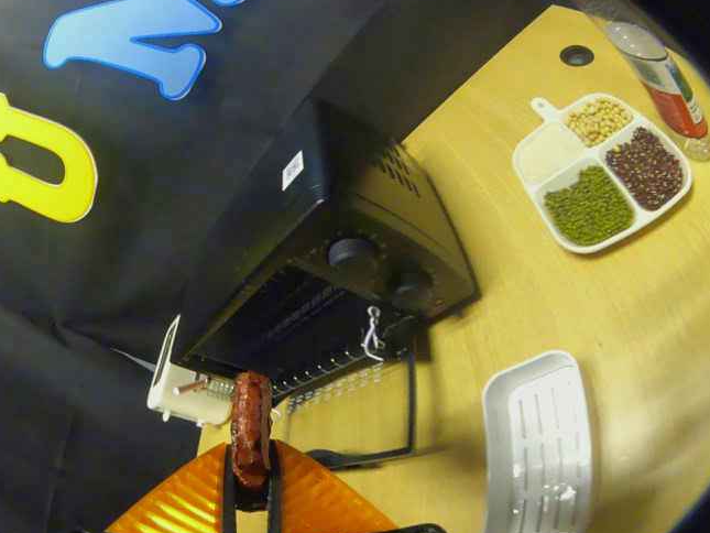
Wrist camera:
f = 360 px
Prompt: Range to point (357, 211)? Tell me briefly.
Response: About 23.5cm from the camera.

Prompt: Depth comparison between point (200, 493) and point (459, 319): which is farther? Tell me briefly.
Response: Point (459, 319) is further.

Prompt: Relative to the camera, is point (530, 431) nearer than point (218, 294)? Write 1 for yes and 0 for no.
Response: 1

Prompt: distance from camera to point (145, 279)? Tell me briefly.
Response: 71.6cm, roughly.

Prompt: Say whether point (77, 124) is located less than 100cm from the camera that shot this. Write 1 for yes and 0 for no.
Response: 1

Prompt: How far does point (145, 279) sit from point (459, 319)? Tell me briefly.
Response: approx 70.0cm

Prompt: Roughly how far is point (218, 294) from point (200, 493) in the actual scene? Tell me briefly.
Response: My estimate is 26.7cm.

